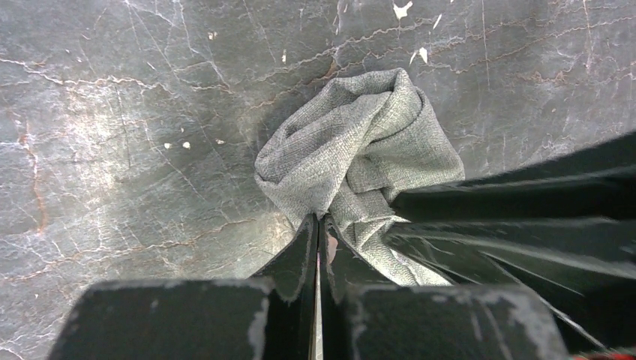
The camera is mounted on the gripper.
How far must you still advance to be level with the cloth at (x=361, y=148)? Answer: 2.2 centimeters
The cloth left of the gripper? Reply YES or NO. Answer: NO
